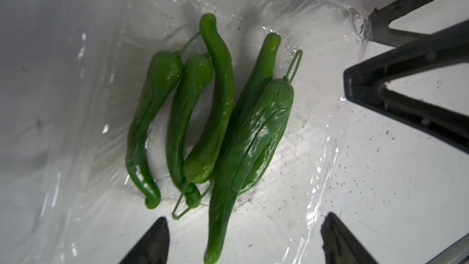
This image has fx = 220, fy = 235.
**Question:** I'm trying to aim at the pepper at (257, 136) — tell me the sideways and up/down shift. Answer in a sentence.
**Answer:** Relative to where the gripper currently aims, the pepper at (257, 136) lies 0.4 inches right and 0.4 inches up.

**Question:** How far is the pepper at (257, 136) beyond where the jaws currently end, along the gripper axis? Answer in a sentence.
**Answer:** In the gripper's forward direction, the gap from the tips to the pepper at (257, 136) measures 1.9 inches.

